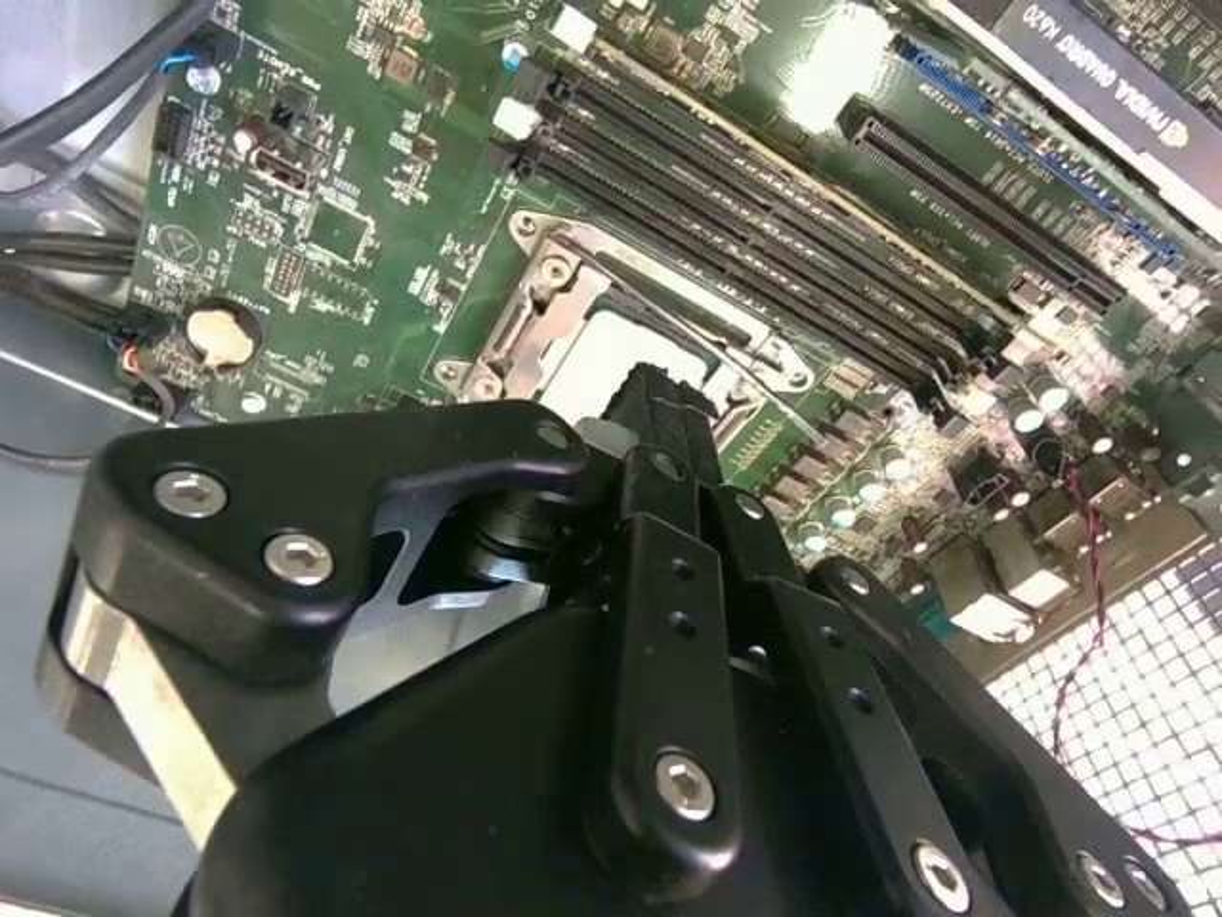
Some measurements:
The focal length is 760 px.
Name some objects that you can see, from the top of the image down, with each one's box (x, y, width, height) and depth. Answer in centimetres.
- black cable: [0, 0, 214, 166], 15.0 cm
- green computer motherboard: [132, 0, 1090, 575], 20.0 cm
- black cable: [0, 69, 166, 139], 15.3 cm
- black cable: [21, 149, 120, 84], 22.2 cm
- black cable: [0, 231, 136, 27], 22.8 cm
- black cable: [0, 250, 134, 27], 23.2 cm
- black cable: [0, 266, 118, 68], 24.4 cm
- black cable: [0, 369, 178, 103], 21.7 cm

